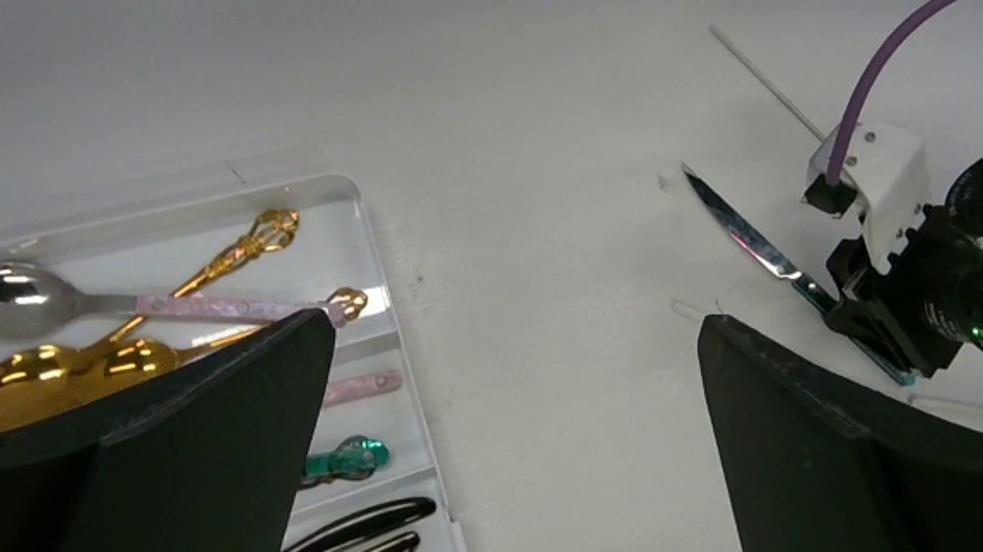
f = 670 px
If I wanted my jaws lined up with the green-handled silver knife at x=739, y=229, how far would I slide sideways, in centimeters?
15.2cm right
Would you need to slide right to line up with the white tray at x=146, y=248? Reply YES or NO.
NO
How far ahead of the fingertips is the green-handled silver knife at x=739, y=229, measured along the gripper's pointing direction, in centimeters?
About 24.6cm
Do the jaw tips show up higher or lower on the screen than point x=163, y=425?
Higher
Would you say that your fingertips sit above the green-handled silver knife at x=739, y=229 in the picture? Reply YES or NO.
NO
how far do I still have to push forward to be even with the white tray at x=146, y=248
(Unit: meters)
About 0.171m
